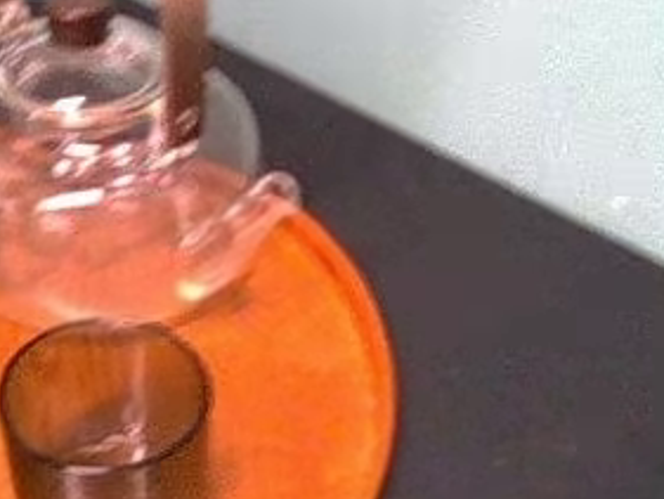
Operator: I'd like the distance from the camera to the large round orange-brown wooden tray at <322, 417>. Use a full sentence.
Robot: The distance from the camera to the large round orange-brown wooden tray at <322, 417> is 351 mm.
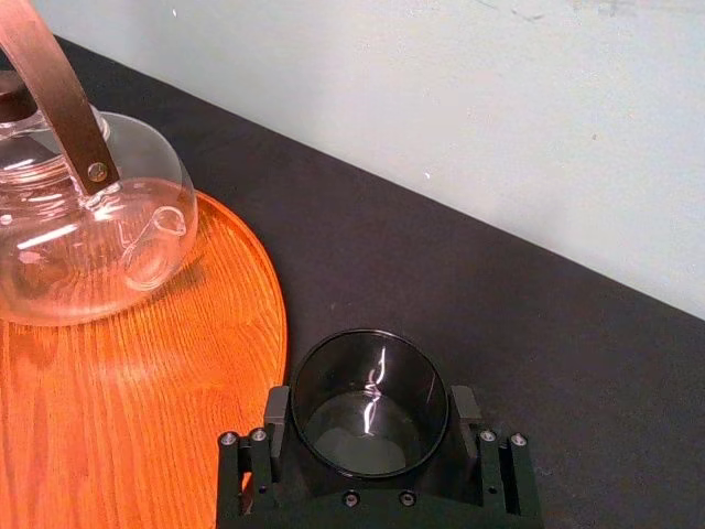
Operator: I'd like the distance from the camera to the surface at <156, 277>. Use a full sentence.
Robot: The distance from the camera to the surface at <156, 277> is 247 mm.
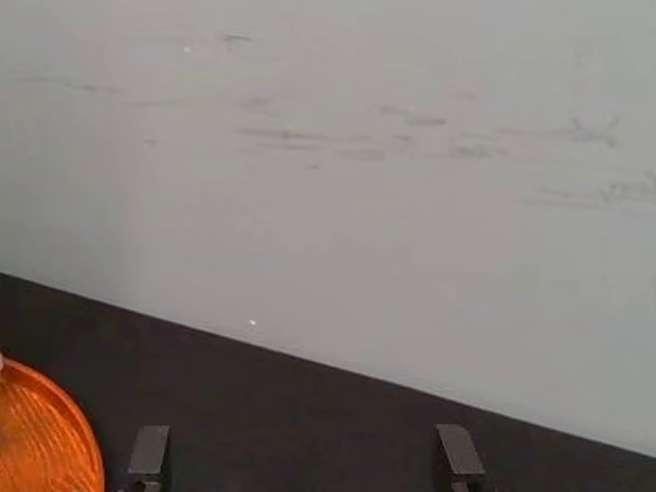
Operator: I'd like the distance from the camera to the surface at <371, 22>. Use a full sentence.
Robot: The distance from the camera to the surface at <371, 22> is 388 mm.
